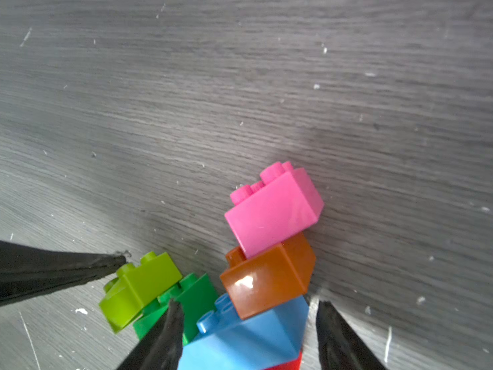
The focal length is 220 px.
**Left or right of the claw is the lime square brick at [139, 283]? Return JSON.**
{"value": "left"}

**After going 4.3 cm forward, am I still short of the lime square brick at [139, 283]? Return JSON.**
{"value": false}

